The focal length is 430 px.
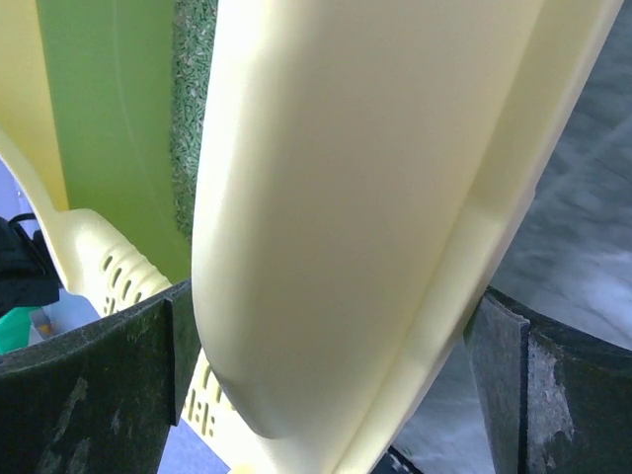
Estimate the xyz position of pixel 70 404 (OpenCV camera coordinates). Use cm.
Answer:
(-4.6, 3.1, 8.3)

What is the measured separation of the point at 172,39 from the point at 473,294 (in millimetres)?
254

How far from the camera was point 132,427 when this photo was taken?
0.11 m

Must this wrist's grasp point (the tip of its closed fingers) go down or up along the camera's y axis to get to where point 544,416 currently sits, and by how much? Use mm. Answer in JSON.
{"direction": "down", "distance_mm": 20}

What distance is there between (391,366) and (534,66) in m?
0.09

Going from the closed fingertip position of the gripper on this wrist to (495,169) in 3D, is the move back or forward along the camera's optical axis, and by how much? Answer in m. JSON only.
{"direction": "back", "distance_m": 0.049}

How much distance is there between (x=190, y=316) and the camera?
0.469 ft

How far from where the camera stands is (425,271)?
11.4 centimetres

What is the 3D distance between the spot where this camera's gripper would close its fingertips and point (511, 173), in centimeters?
7.2

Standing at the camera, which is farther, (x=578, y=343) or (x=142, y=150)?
(x=142, y=150)

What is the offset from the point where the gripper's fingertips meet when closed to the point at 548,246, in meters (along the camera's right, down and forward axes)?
(0.093, -0.014, 0.027)

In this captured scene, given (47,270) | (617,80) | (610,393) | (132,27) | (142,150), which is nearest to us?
(610,393)

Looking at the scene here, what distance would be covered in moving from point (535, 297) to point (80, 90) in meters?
0.28

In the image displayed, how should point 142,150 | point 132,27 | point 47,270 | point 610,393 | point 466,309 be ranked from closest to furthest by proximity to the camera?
point 610,393
point 466,309
point 132,27
point 142,150
point 47,270

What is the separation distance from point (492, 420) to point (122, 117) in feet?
0.89

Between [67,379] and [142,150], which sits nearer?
[67,379]

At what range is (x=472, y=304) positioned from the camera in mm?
117

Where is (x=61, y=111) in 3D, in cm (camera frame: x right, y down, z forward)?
(-14.9, -7.4, 26.3)

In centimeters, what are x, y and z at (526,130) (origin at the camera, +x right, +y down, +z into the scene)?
(4.9, -2.5, 9.5)

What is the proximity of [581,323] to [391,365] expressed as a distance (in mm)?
103

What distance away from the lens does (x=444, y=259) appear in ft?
0.37

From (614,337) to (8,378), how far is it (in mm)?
199

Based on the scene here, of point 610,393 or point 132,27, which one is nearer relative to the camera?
point 610,393

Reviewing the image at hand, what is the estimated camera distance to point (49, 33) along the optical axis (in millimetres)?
248

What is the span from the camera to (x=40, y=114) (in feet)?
0.84

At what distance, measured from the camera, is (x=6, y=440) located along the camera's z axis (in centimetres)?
6.9

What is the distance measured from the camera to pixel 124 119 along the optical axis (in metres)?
0.28
